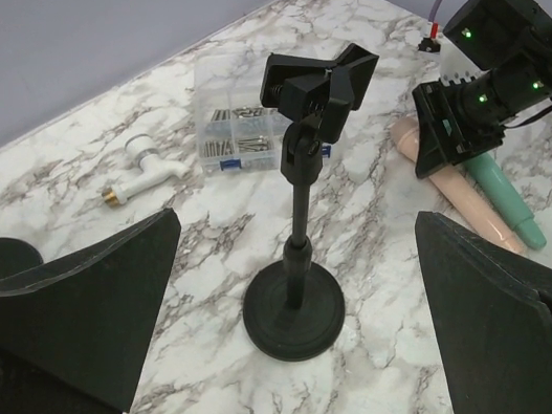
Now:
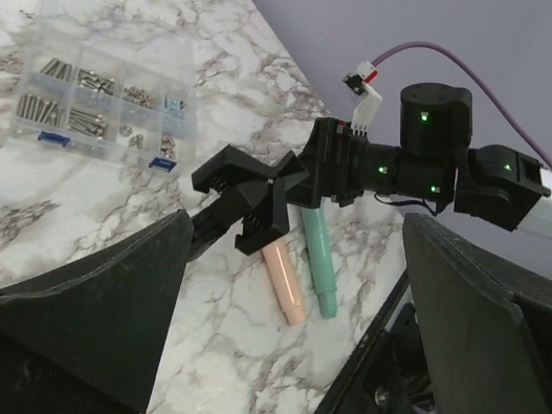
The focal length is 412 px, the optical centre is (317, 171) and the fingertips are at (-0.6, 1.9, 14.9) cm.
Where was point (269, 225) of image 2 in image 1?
[326, 101]
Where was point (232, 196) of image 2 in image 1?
[287, 93]
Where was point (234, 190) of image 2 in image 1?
[286, 85]
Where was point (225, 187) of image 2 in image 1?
[278, 88]
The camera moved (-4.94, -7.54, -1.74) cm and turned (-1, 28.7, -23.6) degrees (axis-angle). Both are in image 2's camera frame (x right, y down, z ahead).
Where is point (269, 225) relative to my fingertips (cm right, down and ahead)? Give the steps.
In image 1: (326, 101)
Lens distortion: small
With the camera's turn undone = (326, 101) rotated by (1, -28.7, 23.6) degrees = (144, 51)
Disparity in y = 51 - 225 = -174 px
Pixels from centre = 51 - 171 = -120 px
Depth = (focal length * move down - pixels from centre * move ahead) / disparity = (412 * (-7.54) - (-120) * (-1.74)) / (-174) = (-3106.48 - 208.8) / (-174) = -3315.28 / (-174) = 19.1 cm
Right of the camera = (x - centre x) * depth / focal length = (269 - 317) * 19.1 / 412 = -2.2 cm
Down from the camera = (y - centre y) * depth / focal length = (225 - 171) * 19.1 / 412 = 2.5 cm
From the fingertips = (right, down, depth) - fingertips = (-2.2, 2.5, 19.1) - (-0.6, 1.9, 14.9) = (-1.6, 0.6, 4.2) cm
Is that point where the fingertips would close? no
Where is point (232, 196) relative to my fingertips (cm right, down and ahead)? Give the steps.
In image 1: (287, 93)
Lens distortion: small
With the camera's turn undone = (287, 93) rotated by (1, -28.7, 23.6) degrees = (103, 19)
Disparity in y = 19 - 196 = -177 px
Pixels from centre = 19 - 171 = -152 px
Depth = (focal length * move down - pixels from centre * move ahead) / disparity = (412 * (-7.54) - (-152) * (-1.74)) / (-177) = (-3106.48 - 264.48) / (-177) = -3370.96 / (-177) = 19.0 cm
Right of the camera = (x - centre x) * depth / focal length = (232 - 317) * 19.0 / 412 = -3.9 cm
Down from the camera = (y - centre y) * depth / focal length = (196 - 171) * 19.0 / 412 = 1.2 cm
From the fingertips = (right, down, depth) - fingertips = (-3.9, 1.2, 19.0) - (-0.6, 1.9, 14.9) = (-3.3, -0.7, 4.1) cm
Is that point where the fingertips would close? no
